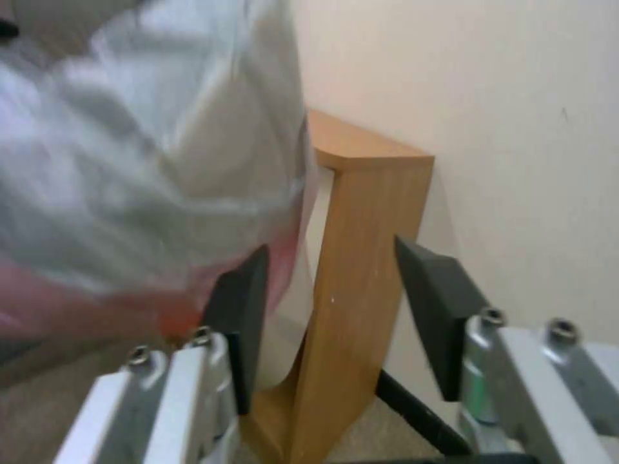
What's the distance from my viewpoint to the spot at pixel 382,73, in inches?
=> Roughly 26.1 inches from the viewpoint.
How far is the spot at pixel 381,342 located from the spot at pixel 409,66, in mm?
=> Looks like 437 millimeters.
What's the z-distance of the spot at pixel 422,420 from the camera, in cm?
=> Roughly 69.8 centimeters.
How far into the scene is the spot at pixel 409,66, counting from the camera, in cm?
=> About 62.7 centimeters.
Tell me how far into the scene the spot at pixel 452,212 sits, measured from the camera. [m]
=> Roughly 0.606 meters from the viewpoint.
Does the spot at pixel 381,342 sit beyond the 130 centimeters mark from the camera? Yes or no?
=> No
